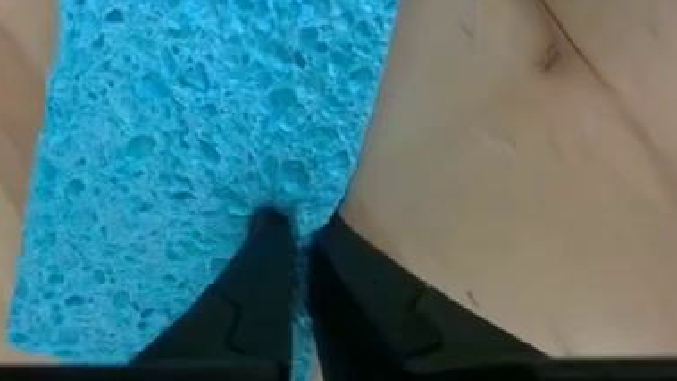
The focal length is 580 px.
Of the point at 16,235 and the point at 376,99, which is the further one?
the point at 16,235

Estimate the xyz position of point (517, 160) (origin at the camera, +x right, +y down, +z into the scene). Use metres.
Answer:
(0.030, -0.005, 0.105)

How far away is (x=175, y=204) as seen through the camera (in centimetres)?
10.6

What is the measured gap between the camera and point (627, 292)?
0.105 meters

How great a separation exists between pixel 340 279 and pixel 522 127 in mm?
45

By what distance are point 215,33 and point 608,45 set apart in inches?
2.54

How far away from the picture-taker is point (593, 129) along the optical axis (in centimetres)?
10.2

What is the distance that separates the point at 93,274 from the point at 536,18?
9.3cm

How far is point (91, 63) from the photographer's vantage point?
99mm

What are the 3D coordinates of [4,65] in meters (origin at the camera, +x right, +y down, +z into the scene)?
(-0.077, -0.029, 0.124)

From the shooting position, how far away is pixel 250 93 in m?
0.100

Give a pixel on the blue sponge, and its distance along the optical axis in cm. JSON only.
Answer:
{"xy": [206, 59], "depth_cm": 9.9}

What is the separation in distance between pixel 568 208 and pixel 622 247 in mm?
10

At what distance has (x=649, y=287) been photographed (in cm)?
10.5

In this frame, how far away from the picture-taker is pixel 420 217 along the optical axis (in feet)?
0.362

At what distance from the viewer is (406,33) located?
0.105 m

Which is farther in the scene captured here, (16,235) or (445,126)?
(16,235)
